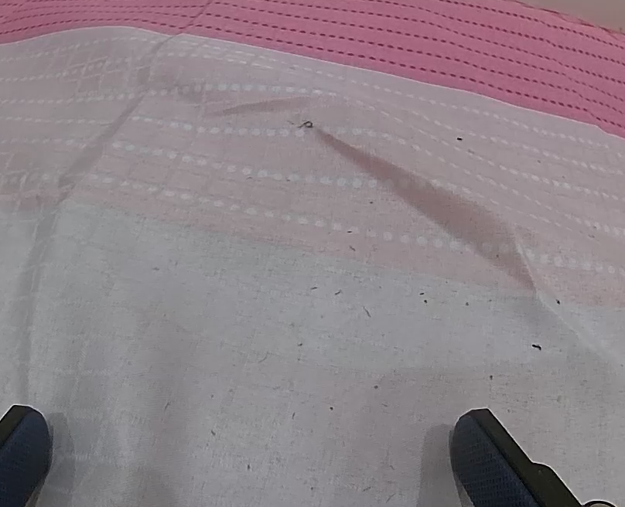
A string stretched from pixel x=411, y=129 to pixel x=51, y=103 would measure 0.156 meters.
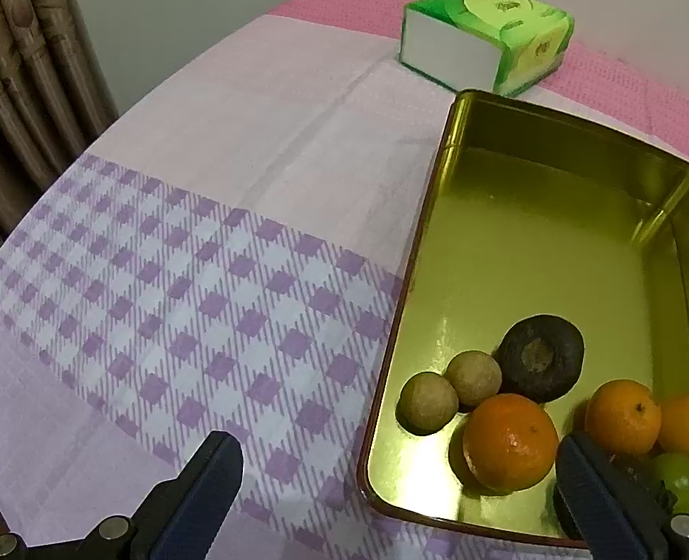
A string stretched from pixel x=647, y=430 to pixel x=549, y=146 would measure 0.188 meters.
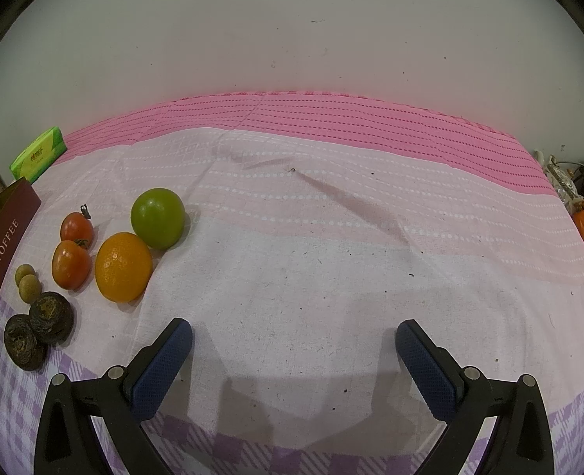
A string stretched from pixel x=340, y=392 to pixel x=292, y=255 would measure 0.077 meters.
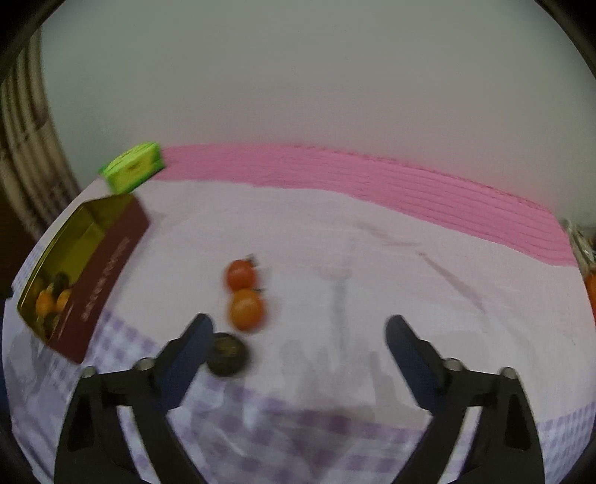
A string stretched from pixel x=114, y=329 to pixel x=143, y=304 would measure 0.046 meters.
